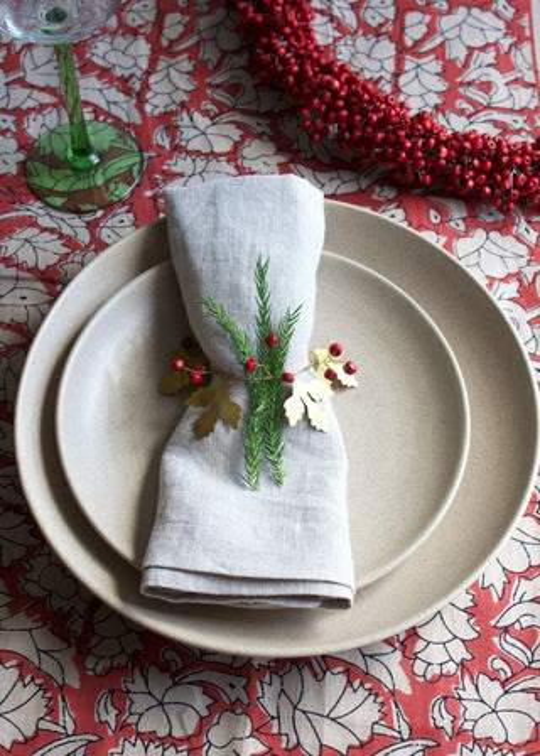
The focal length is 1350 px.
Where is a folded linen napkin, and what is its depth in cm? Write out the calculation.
Position in the image: (210, 469)
Endpoints: (243, 179), (253, 604)
Size in the image = √((253 - 243)² + (604 - 179)²) = 425 px
Physical size ≈ 22.2 cm
Depth = focal length · physical size / size in the image = 1350 · 22.2 / 425 = 70.5 cm
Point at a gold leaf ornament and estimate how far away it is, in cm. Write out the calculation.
Position in the image: (215, 409)
Endpoints: (194, 434), (230, 387)
Size in the image = √((230 - 194)² + (434 - 387)²) = 59 px
Physical size ≈ 3.2 cm
Depth = focal length · physical size / size in the image = 1350 · 3.2 / 59 = 73.2 cm
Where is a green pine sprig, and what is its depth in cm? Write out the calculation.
Position in the image: (257, 387)
Endpoints: (257, 260), (259, 486)
Size in the image = √((259 - 257)² + (486 - 260)²) = 226 px
Physical size ≈ 12.2 cm
Depth = focal length · physical size / size in the image = 1350 · 12.2 / 226 = 72.9 cm
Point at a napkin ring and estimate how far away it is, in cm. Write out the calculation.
Position in the image: (259, 382)
Endpoints: (188, 336), (328, 427)
Size in the image = √((328 - 188)² + (427 - 336)²) = 167 px
Physical size ≈ 9.1 cm
Depth = focal length · physical size / size in the image = 1350 · 9.1 / 167 = 73.6 cm
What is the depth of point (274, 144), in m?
0.915
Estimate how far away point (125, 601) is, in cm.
68.2
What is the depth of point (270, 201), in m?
0.771
